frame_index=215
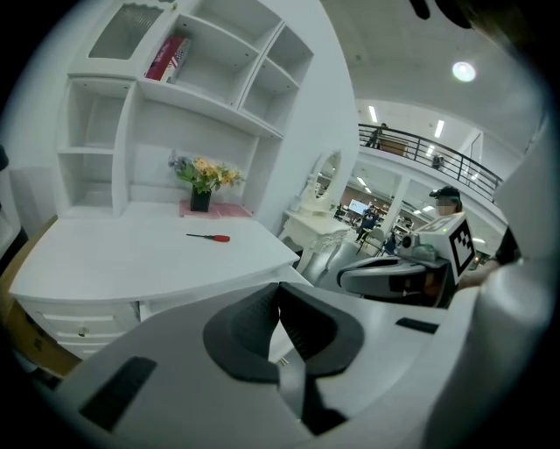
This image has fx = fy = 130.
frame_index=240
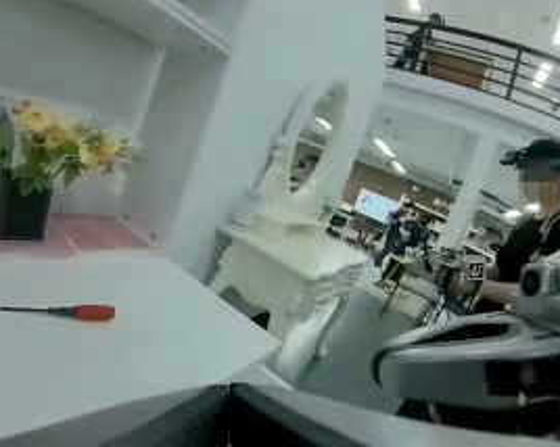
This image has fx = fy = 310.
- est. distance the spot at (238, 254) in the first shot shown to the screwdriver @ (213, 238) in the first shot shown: 0.12 m
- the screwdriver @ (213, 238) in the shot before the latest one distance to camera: 0.49 m
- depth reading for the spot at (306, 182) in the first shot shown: 1.40 m
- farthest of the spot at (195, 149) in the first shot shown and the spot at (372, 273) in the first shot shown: The spot at (195, 149) in the first shot shown
